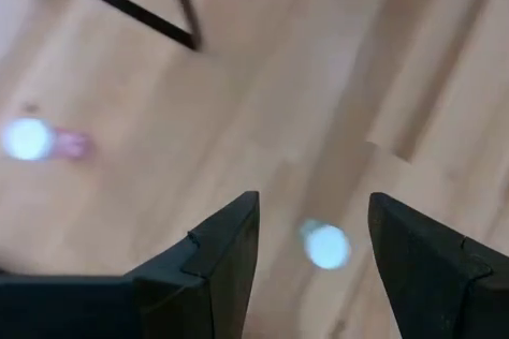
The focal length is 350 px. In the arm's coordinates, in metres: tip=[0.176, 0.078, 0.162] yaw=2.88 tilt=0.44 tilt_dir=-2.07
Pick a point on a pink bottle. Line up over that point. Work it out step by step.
Pink bottle: pixel (45, 141)
Going straight down, the gripper lands at: (278, 189)
Error right in the image: about -0.173 m
Error up in the image: about 0.036 m
Image right, in the arm's axes = (cos(yaw), sin(yaw)) = (cos(2.88), sin(2.88)) = (-0.966, 0.259)
Image up, in the arm's axes = (-sin(yaw), cos(yaw)) = (-0.259, -0.966)
Move = error right * image right + error up * image up = -0.173 * (-0.966, 0.259) + 0.036 * (-0.259, -0.966) = (0.158, -0.080) m
New position = tip + move = (0.176, 0.078) + (0.158, -0.080) = (0.334, -0.002) m
Length of the move = sqrt(0.158^2 + (-0.080)^2) = 0.177 m
Lined up before the move (within 0.02 m)? 0.177 >= 0.02, so no
